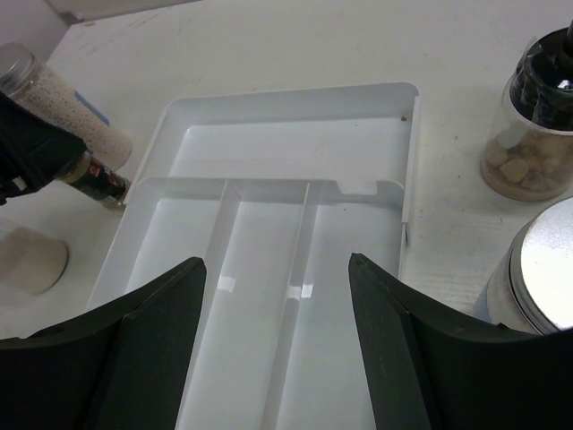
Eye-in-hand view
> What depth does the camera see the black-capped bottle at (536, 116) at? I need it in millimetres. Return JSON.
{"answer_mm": 202}
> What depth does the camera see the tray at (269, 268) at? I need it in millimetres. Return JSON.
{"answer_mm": 311}
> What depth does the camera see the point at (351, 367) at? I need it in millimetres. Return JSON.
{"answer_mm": 256}
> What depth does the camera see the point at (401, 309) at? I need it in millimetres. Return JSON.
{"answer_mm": 86}
